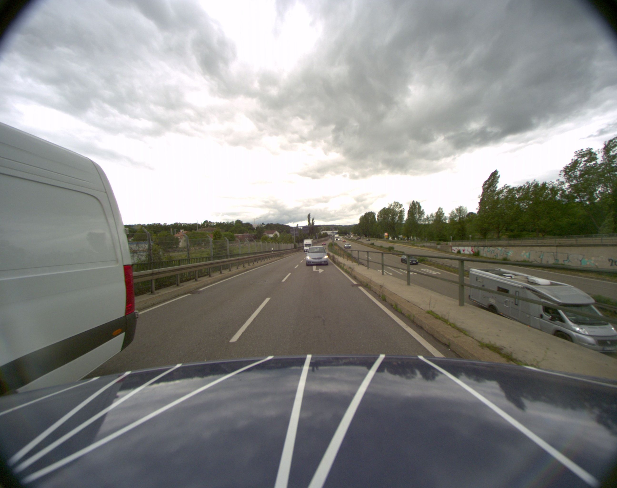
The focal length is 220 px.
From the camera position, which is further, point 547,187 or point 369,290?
point 547,187

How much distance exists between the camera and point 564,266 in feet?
96.9

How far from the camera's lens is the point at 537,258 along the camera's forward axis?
110 feet

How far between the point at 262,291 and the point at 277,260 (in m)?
18.1

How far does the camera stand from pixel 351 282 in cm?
951

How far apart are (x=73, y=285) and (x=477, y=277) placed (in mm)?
20528

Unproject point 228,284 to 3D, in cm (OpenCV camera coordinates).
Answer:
(-377, 178, 1004)

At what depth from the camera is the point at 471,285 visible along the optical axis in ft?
55.1

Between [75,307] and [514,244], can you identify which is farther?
[514,244]

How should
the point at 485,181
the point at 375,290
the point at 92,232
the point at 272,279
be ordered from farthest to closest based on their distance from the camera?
the point at 485,181
the point at 272,279
the point at 375,290
the point at 92,232

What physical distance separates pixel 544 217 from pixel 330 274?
49.8 m

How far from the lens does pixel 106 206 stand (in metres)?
2.47

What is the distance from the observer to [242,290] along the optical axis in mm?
8576

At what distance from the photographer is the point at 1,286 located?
1.55 meters

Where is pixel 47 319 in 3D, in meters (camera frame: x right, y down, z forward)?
(-2.16, 0.60, 1.78)

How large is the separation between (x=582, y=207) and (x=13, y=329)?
6010cm

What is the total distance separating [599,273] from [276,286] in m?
39.8

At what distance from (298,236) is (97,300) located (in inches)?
2550

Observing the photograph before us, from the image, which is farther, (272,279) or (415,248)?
(415,248)

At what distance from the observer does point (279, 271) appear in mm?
14599

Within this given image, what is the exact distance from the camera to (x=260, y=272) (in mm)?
14545

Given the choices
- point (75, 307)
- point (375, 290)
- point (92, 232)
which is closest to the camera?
point (75, 307)

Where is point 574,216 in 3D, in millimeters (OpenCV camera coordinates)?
(56047, -6354, 45796)
